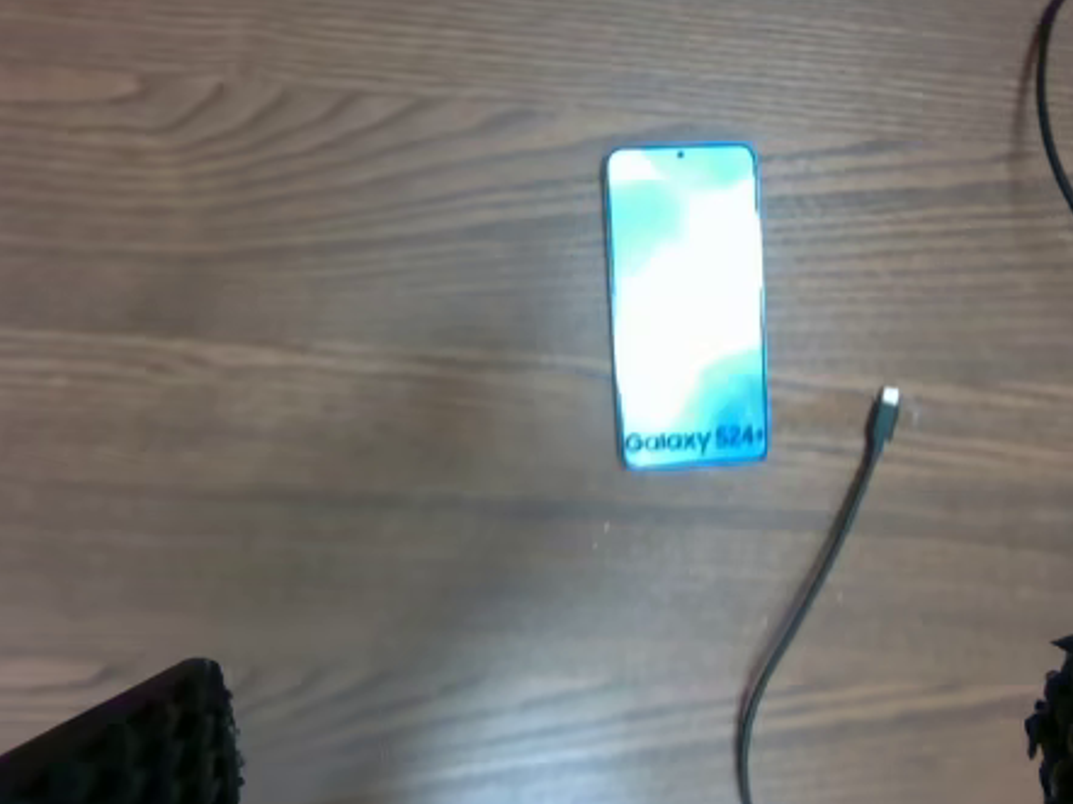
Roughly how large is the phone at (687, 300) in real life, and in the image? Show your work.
Actual size: about 15.5 cm
Edge pixels: (679, 147), (696, 464)
Size in the image = sqrt((696 - 679)^2 + (464 - 147)^2) = 317 px
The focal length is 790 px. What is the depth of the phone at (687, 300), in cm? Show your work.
Depth = focal length * actual size / size in the image = 790 * 15.5 / 317 = 38.6 cm
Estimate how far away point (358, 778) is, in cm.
40.1
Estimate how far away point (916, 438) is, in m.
0.412
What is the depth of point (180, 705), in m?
0.082
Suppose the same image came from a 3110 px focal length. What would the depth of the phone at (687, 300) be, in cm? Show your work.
Depth = focal length * actual size / size in the image = 3110 * 15.5 / 317 = 152.1 cm
